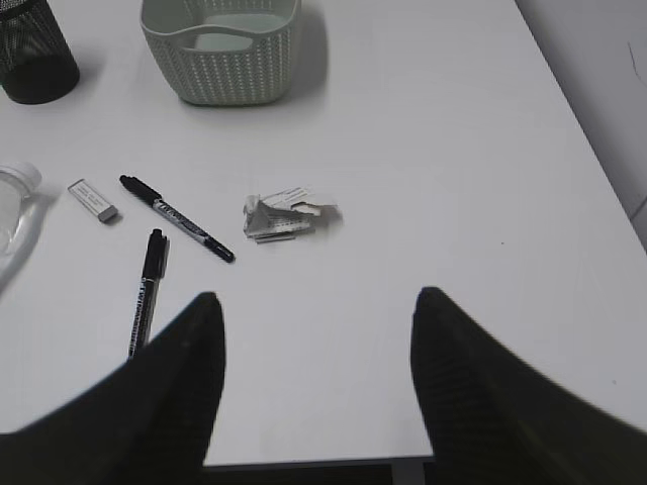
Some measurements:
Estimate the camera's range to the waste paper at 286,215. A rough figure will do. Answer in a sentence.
The camera sees the waste paper at 286,215 at a depth of 41 centimetres.
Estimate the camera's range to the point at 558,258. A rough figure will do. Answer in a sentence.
The camera sees the point at 558,258 at a depth of 39 centimetres.
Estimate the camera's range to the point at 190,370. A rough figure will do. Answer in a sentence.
The camera sees the point at 190,370 at a depth of 9 centimetres.
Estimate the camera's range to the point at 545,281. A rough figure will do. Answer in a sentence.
The camera sees the point at 545,281 at a depth of 38 centimetres.
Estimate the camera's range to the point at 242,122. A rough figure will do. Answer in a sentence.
The camera sees the point at 242,122 at a depth of 50 centimetres.
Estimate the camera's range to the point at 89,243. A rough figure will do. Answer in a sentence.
The camera sees the point at 89,243 at a depth of 41 centimetres.
